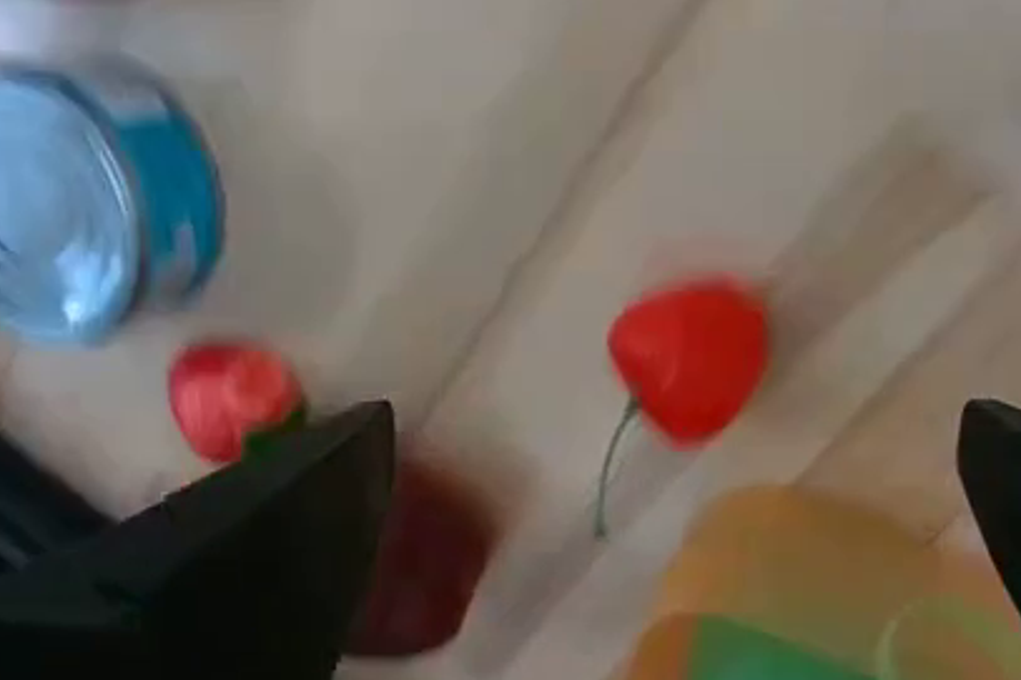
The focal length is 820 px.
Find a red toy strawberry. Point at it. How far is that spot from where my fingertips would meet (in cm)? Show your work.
Where the fingertips would meet: pixel (684, 431), depth ~ 11.0 cm
Red toy strawberry: pixel (232, 380), depth ~ 25.8 cm
Ahead = object depth - fingertip depth = 25.8 - 11.0 = 14.8 cm
Right of the fingertips ~ -13.0 cm
Down from the fingertips ~ 1.0 cm
Distance = sqrt(ahead**2 + right**2 + down**2) = sqrt(14.8**2 + (-13.0)**2 + 1.0**2) = 19.7 cm
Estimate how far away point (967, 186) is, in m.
0.200
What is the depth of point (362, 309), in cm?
25.5
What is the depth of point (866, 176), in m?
0.205
